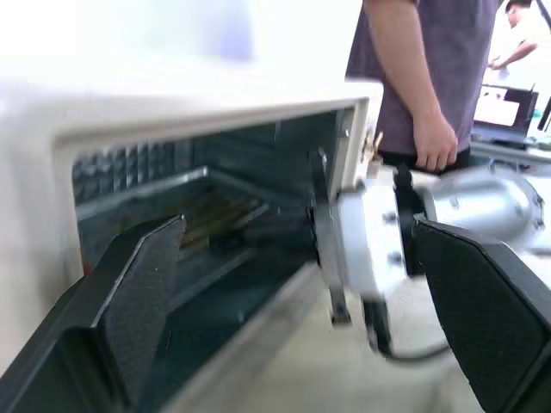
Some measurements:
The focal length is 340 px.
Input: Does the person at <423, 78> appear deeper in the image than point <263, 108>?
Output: Yes.
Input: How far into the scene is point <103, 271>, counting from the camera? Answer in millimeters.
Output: 67
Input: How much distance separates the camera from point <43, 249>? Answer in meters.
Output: 0.092
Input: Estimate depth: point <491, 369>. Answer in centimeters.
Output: 6.7
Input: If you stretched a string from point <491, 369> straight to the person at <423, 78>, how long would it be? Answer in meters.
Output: 0.792
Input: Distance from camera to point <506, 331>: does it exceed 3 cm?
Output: Yes.
